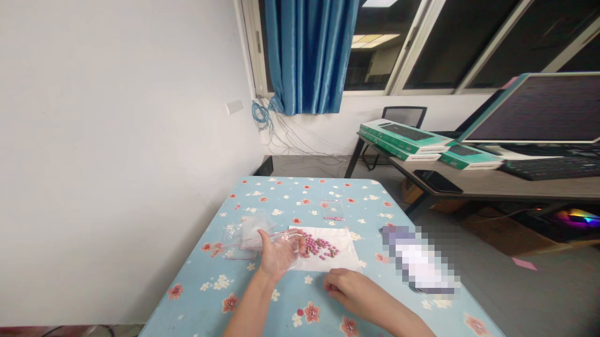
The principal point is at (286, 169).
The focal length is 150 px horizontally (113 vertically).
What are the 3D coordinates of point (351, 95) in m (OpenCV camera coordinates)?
(0.763, -1.169, 1.769)

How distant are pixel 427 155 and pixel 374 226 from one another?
53.3 centimetres

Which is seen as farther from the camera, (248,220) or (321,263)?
(248,220)

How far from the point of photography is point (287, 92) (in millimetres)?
1587

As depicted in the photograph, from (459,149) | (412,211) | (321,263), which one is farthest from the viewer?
(459,149)

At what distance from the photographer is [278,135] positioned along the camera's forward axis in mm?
2059

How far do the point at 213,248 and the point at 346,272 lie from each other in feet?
1.039

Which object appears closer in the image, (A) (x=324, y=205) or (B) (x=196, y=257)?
(B) (x=196, y=257)

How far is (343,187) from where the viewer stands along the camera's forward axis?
59.9 centimetres

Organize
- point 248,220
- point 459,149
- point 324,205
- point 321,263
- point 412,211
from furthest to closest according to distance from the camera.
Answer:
point 459,149, point 412,211, point 324,205, point 248,220, point 321,263

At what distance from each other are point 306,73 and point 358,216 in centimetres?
173.1

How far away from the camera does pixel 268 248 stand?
11.91 inches

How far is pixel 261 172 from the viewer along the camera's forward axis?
4.474ft

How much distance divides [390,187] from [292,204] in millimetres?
1440

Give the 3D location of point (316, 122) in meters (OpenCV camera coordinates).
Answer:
(0.387, -0.810, 1.930)

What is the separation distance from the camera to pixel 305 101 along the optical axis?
5.299ft

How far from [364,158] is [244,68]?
201.4 centimetres

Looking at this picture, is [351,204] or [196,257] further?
[351,204]

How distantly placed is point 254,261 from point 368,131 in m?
1.071

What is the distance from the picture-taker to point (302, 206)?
0.510m

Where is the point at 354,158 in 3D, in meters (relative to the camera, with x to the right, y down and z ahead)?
(0.556, -0.120, 1.221)

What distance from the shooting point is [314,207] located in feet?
1.656

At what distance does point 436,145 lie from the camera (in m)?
0.646
